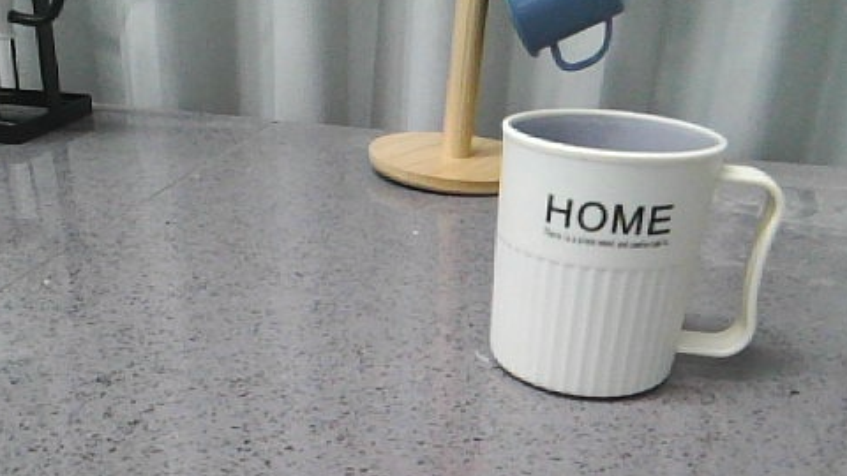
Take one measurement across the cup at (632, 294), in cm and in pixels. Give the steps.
Real size ≈ 11.6 cm
Endpoints: (625, 395), (646, 115)
Size in the image = √((646 − 625)² + (395 − 115)²) = 281 px
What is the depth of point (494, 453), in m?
0.30
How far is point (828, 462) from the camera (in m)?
0.30
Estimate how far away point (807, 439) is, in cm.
31.8
